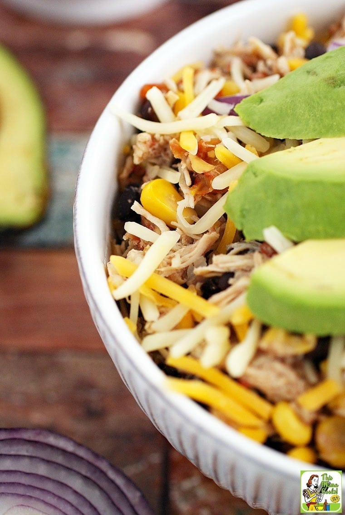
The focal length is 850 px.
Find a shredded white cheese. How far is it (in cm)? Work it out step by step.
Pixel: (165, 126)
Opposite edges: (111, 111), (214, 124)
Size in pixels = √((214 − 111)² + (124 − 111)²) = 104 px
Actual size ≈ 2.3 cm
Distance = focal length × actual size / size in pixels = 850 × 2.3 / 104 = 18.8 cm
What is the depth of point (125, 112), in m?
0.195
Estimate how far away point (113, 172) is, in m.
0.197
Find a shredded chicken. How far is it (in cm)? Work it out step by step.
Pixel: (276, 377)
Opposite edges: (246, 369), (309, 385)
Size in pixels = √((309 − 246)² + (385 − 369)²) = 65 px
Actual size ≈ 1.2 cm
Distance = focal length × actual size / size in pixels = 850 × 1.2 / 65 = 15.7 cm
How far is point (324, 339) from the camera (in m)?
0.158
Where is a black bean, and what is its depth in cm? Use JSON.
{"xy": [127, 203], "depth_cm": 19.3}
